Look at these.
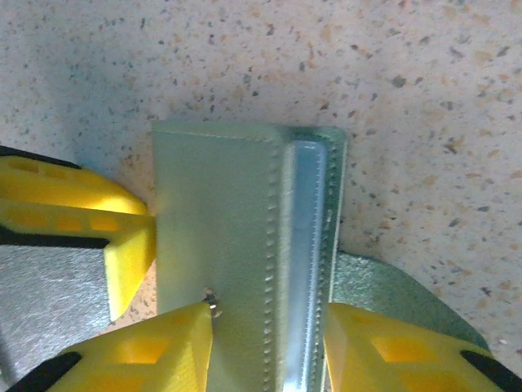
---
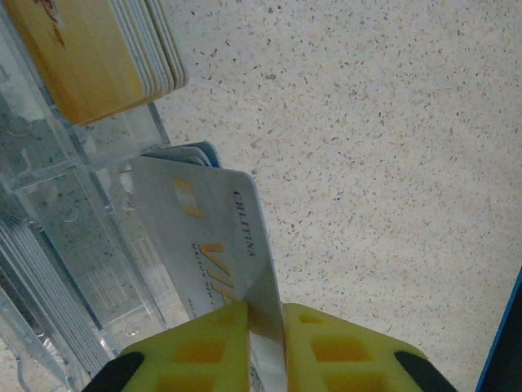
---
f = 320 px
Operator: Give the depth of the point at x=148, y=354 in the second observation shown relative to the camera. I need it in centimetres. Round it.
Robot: 6 cm
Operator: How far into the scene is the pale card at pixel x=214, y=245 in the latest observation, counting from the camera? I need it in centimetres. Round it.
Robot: 9 cm
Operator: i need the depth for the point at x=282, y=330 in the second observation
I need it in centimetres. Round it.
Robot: 8 cm
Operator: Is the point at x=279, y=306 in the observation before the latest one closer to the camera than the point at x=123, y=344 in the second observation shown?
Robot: yes
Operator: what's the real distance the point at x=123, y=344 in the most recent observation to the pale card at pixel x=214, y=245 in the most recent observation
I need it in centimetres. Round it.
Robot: 15 cm
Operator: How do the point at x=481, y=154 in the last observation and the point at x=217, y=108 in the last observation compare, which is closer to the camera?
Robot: the point at x=217, y=108 in the last observation
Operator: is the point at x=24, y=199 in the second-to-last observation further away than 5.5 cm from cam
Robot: yes
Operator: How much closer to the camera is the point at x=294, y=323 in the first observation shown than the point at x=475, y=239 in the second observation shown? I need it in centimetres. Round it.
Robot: 24 cm
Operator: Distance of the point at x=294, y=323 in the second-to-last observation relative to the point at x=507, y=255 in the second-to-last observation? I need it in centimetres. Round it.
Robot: 7 cm
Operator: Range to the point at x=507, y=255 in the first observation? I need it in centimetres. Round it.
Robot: 9 cm
